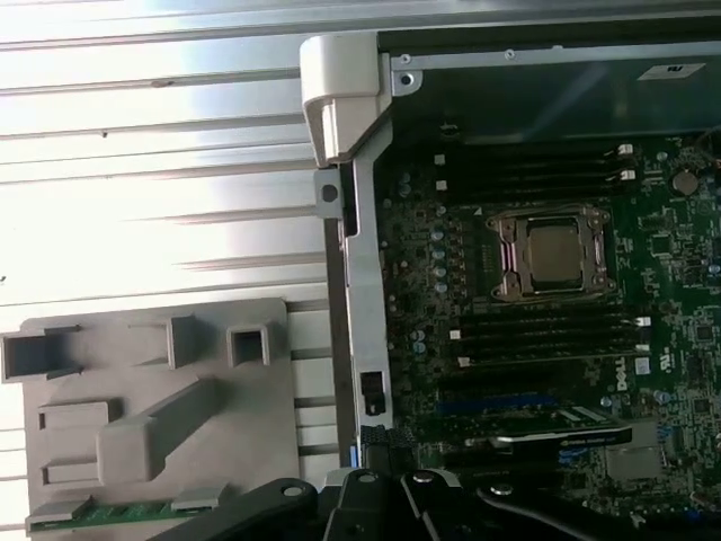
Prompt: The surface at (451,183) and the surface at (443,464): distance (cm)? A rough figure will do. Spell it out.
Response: twenty-two centimetres

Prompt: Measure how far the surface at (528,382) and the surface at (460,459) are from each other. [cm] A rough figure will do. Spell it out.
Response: eight centimetres

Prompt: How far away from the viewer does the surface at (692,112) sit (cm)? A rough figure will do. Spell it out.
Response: thirty-two centimetres

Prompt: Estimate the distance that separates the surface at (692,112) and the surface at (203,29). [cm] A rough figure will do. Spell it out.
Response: thirty-nine centimetres

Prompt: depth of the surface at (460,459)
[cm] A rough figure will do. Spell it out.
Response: thirty-five centimetres

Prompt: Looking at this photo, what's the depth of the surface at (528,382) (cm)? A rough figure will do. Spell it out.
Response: thirty-five centimetres

